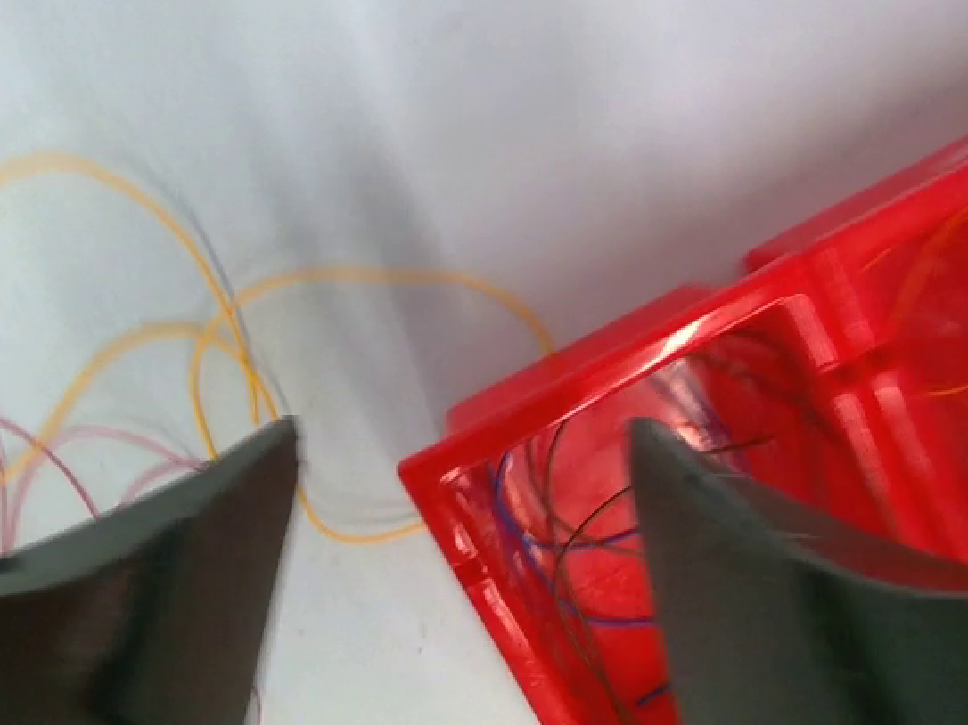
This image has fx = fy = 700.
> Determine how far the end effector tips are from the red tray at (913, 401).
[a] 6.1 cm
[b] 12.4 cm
[b] 12.4 cm
